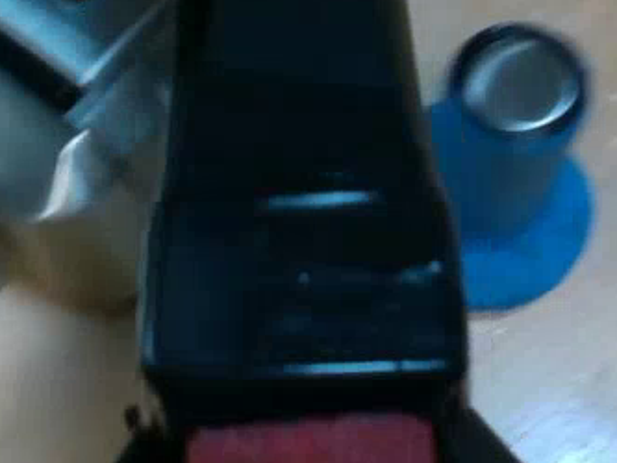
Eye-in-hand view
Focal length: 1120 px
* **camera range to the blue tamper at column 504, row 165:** 203mm.
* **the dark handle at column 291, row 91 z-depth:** 97mm.
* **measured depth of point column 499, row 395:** 248mm.
